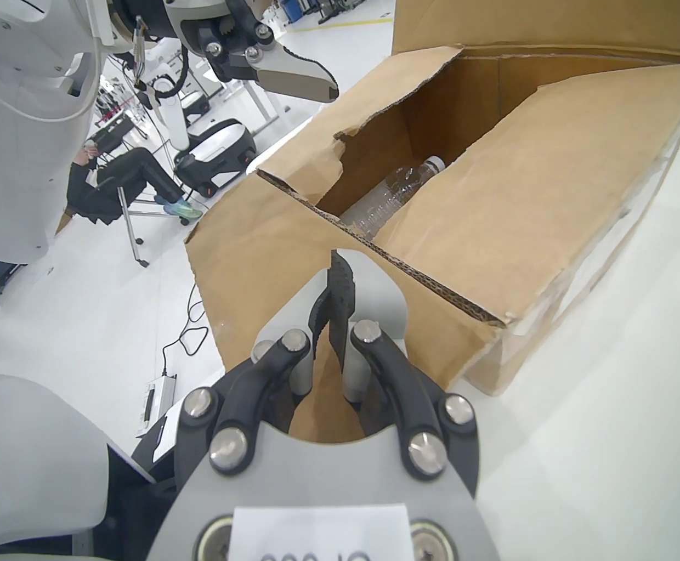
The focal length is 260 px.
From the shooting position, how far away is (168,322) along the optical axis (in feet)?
4.959

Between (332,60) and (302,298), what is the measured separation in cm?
353.8

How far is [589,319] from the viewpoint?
227mm

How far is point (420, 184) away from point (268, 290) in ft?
0.831

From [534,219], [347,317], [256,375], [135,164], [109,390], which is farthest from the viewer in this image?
[135,164]

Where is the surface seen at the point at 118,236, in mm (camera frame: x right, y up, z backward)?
(-2305, 448, -2584)

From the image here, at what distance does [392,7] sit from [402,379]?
4.422 metres

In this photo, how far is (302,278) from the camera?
167 mm

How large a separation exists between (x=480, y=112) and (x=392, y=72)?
0.108 meters

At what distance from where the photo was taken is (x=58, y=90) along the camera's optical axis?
195 mm

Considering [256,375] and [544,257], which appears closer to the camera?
[256,375]

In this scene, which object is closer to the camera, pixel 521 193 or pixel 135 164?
pixel 521 193

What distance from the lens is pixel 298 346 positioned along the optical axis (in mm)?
82

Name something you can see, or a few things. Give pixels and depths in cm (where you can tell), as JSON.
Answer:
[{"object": "clear bottle", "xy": [393, 193]}, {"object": "box", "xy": [542, 183], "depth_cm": 14.4}]

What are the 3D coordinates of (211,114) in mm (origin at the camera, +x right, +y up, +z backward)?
(-1719, 2208, -3312)

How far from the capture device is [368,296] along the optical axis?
0.097m

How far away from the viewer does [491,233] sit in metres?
0.141

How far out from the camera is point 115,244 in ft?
8.220
